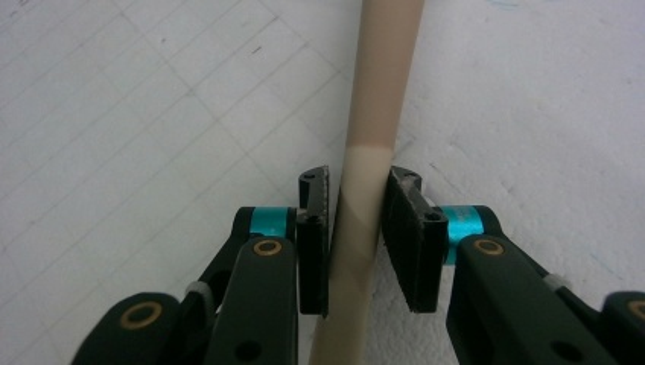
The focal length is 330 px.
Taking depth into account, the point at (x=309, y=38) and the point at (x=429, y=222) are 10cm apart.
Taking depth into account, the point at (x=562, y=289) and the point at (x=580, y=152) are 7cm apart.
Taking depth into account, the point at (x=31, y=137) and the point at (x=419, y=219) are 16cm apart.
Ranking the point at (x=429, y=222) and the point at (x=169, y=58) by depth, the farther comes out as the point at (x=169, y=58).
Of the point at (x=562, y=289) and the point at (x=580, y=152), the shallower in depth is the point at (x=562, y=289).
Of the point at (x=419, y=219) and the point at (x=309, y=38), the more distant from the viewpoint is the point at (x=309, y=38).
The distance between the lens and the point at (x=31, y=137) is 14cm.
